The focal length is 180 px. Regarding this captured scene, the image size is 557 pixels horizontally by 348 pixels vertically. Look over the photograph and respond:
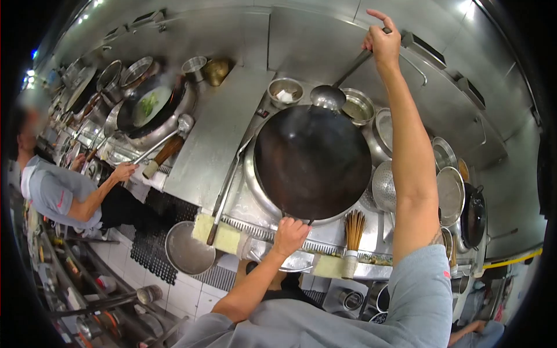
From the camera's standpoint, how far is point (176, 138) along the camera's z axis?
2.755ft

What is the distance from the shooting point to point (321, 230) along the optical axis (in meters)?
0.772

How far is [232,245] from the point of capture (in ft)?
2.161

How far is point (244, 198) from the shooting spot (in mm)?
784

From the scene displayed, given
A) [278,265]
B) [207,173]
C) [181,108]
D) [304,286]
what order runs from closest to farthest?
[278,265] → [207,173] → [181,108] → [304,286]

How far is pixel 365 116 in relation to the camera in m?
0.891

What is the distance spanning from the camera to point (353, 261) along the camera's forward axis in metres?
0.632

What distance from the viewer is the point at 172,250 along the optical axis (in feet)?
2.824

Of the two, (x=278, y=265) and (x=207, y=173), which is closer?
(x=278, y=265)

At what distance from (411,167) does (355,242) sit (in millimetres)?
541

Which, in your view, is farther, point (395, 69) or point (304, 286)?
point (304, 286)

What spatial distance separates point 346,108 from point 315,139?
0.981 feet

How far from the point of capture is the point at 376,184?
2.632 ft

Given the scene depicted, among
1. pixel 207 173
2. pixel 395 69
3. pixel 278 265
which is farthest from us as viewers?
pixel 207 173

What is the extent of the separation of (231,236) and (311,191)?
36.6 cm

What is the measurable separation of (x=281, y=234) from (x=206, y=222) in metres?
0.353

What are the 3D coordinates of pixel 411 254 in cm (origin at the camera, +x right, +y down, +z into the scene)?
(19.0, 11.7, 18.9)

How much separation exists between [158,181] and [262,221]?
552mm

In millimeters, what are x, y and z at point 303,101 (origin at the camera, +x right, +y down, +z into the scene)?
(138, -440, 1011)

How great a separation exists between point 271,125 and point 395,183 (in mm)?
490

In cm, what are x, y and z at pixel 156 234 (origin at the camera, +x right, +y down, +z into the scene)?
(-130.9, 62.9, 145.1)

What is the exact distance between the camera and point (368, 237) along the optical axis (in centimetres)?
78.0

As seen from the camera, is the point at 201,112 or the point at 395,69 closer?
the point at 395,69
